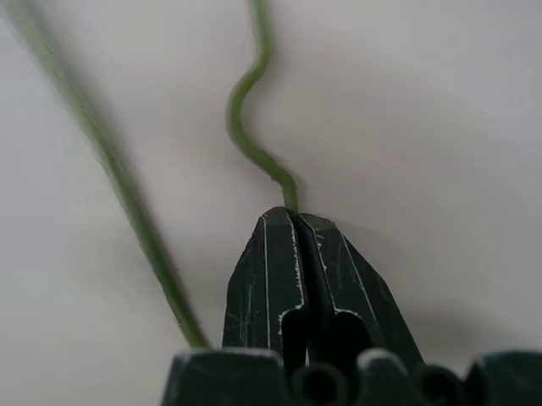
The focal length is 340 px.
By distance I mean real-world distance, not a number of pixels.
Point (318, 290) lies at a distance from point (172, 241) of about 6.9 cm.
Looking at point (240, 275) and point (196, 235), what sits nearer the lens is point (240, 275).
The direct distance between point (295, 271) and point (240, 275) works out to 1.1 cm.
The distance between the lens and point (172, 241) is 11.9 cm.
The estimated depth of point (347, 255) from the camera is 7.0 cm.
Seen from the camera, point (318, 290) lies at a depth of 6.6 cm.
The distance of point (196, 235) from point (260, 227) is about 4.8 cm.
